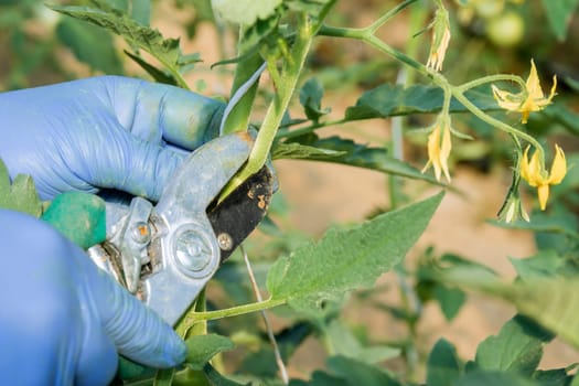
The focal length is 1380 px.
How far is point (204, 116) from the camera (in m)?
0.69
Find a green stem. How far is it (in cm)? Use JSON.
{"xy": [439, 79], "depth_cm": 59.2}
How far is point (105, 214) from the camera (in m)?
0.62
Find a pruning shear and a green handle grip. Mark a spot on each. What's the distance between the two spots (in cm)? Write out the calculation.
Pruning shear: pixel (183, 228), depth ~ 62.8 cm
Green handle grip: pixel (78, 217), depth ~ 60.5 cm
Gap in the image plane ~ 4.4 cm
Depth gap = 62.8 - 60.5 = 2.3 cm
Straight-line distance = sqrt(gap in the image plane**2 + depth gap**2) = sqrt(4.4**2 + 2.3**2) = 5.0 cm
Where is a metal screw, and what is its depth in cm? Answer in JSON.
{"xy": [192, 250], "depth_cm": 62.4}
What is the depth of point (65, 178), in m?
0.68
